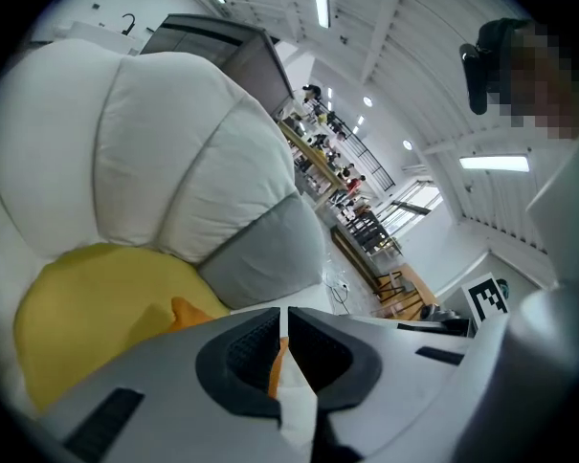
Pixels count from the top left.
Quick one: depth of pixel 156,291?
17.9 cm
Pixel 412,312 vs pixel 261,242, which is nearer the lens?
Pixel 261,242
Does pixel 278,175 fall at a range of less than 65 cm from the camera? Return a boolean.
True
Could you work out the distance between pixel 156,291 and pixel 261,242?
22.0 cm
What's the range from the camera to pixel 327,301?
37.3 cm
Depth to pixel 198,172, please.
22.1 cm
Is pixel 345,274 more distant from the camera than 100 cm? Return a boolean.
True
